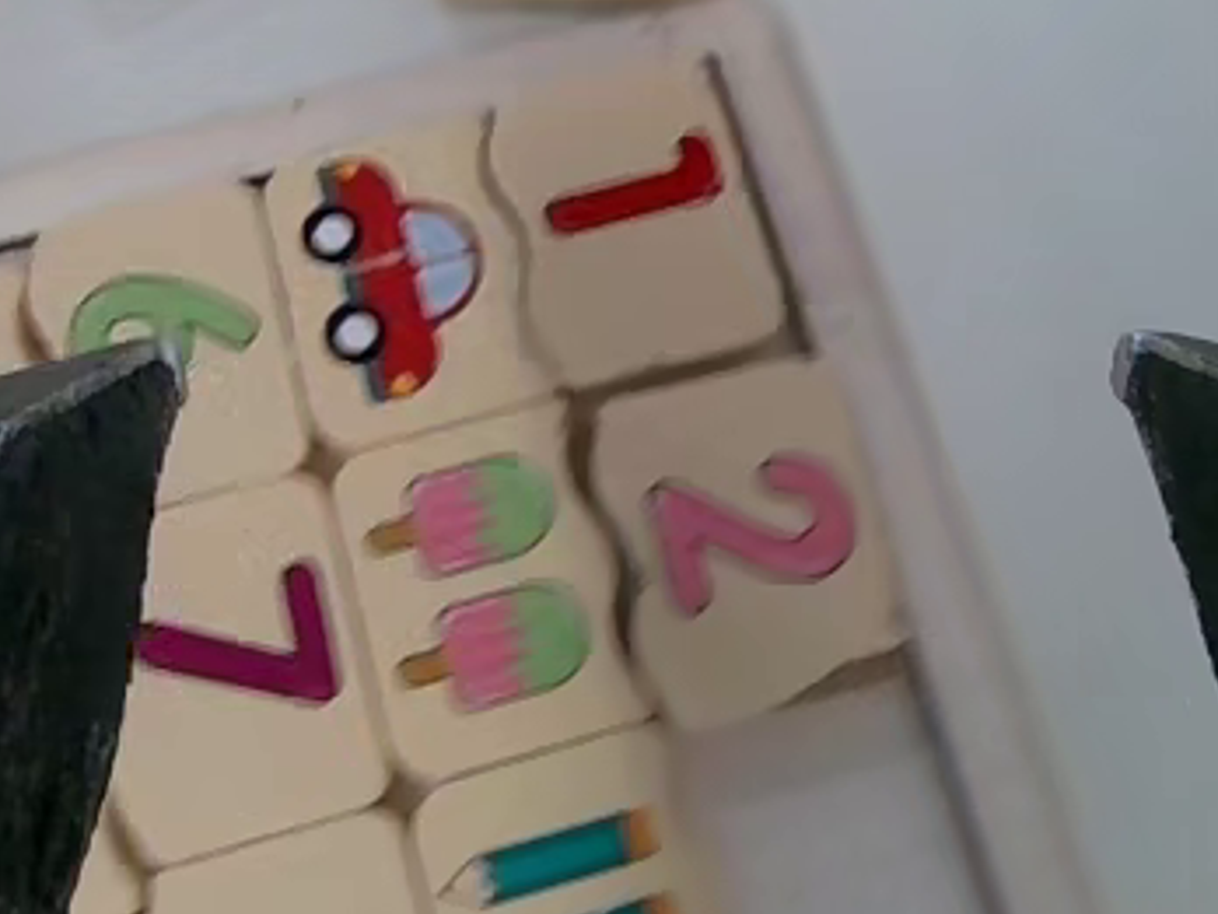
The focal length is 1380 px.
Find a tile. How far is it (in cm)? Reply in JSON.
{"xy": [733, 478], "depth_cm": 14.6}
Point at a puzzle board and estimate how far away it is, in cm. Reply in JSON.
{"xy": [428, 604], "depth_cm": 14.4}
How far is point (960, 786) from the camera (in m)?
0.139
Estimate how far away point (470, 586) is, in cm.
14.5
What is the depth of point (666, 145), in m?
0.156
